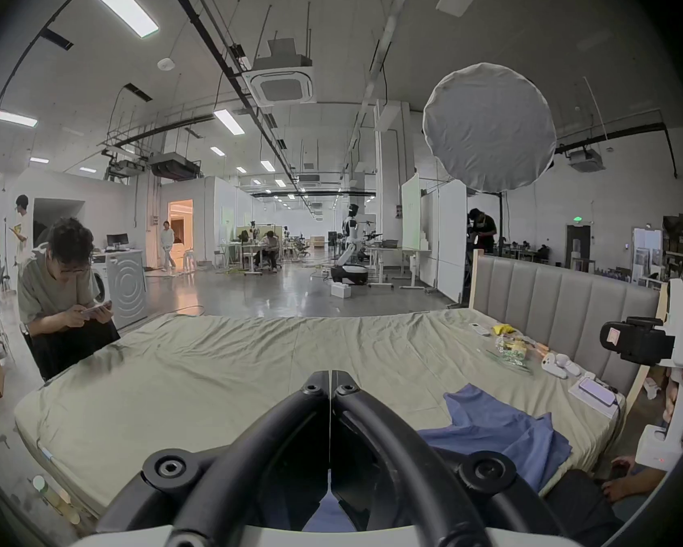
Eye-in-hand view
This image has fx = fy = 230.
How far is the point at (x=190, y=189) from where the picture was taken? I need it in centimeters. Roughly 614 cm from the viewpoint.
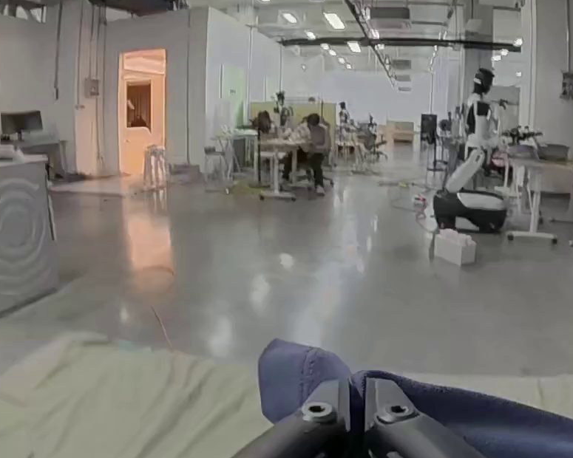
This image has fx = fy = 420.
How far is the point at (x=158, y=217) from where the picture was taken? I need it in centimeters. Roughly 450 cm from the viewpoint.
